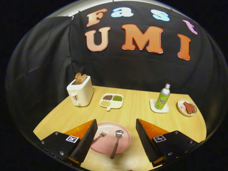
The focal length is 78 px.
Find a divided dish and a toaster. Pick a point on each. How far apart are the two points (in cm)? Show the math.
Divided dish: pixel (111, 100), depth ≈ 54.5 cm
Toaster: pixel (80, 93), depth ≈ 42.3 cm
Difference across the image ≈ 18.5 cm
Depth difference = 54.5 − 42.3 = 12.2 cm
Total distance = √(difference across the image² + depth difference²) = √(18.5² + 12.2²) = 22.2 cm
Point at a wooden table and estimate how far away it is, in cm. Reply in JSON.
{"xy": [134, 111], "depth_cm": 45.6}
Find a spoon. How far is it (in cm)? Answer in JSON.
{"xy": [116, 142], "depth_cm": 25.7}
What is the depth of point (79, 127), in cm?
10.0
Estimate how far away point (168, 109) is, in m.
0.426
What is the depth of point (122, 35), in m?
0.523
